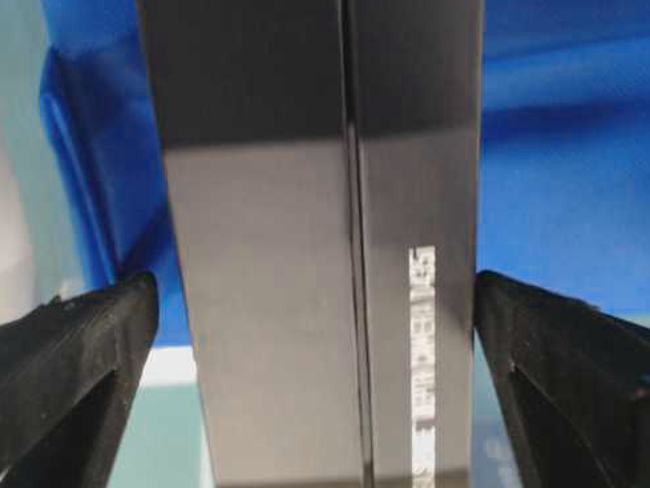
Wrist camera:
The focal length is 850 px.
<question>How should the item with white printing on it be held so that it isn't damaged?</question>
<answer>Gently, by its opposite sides</answer>
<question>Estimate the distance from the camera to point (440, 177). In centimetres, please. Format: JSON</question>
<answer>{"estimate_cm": 14.2}</answer>
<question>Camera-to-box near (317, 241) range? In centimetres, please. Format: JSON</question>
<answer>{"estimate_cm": 14.6}</answer>
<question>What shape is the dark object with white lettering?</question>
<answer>Long and rectangular</answer>
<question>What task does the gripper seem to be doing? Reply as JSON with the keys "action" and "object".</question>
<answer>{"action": "grasping or releasing", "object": "black box"}</answer>
